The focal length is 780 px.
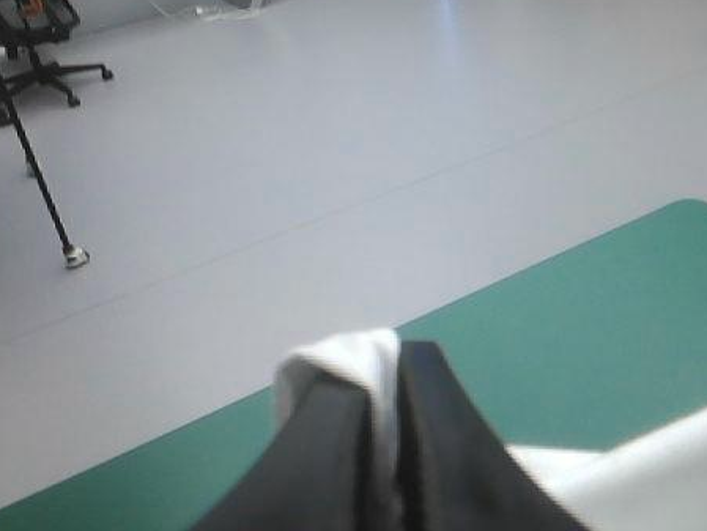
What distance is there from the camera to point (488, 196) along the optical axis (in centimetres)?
260.9

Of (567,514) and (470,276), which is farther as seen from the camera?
(470,276)

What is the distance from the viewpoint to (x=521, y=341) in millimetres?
896

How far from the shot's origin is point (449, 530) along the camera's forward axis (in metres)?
0.072

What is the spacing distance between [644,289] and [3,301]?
91.41 inches

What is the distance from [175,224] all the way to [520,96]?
1.479 m

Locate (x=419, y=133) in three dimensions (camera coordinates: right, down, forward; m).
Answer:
(0.263, -0.527, 3.059)

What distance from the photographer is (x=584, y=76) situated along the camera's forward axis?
3214 millimetres

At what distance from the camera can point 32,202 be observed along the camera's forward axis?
3.220 m

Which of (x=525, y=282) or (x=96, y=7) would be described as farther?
(x=96, y=7)

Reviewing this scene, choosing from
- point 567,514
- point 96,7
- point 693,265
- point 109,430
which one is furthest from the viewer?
point 96,7

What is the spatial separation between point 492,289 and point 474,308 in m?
0.043

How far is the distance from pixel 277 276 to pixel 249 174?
71.5 cm

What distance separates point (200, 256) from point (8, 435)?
0.778m

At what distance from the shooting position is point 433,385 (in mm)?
102

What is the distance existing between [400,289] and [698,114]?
1390 mm

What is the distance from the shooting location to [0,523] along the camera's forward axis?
82.2cm

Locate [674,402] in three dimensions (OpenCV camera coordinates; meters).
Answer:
(0.320, 0.136, 0.787)

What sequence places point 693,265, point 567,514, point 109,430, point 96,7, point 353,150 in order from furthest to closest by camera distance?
1. point 96,7
2. point 353,150
3. point 109,430
4. point 693,265
5. point 567,514

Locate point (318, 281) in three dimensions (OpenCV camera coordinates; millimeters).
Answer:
(-106, 47, 2406)

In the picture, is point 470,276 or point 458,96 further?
point 458,96

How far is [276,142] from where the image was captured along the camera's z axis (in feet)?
10.587

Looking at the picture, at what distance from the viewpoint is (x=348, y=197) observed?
276.6 cm
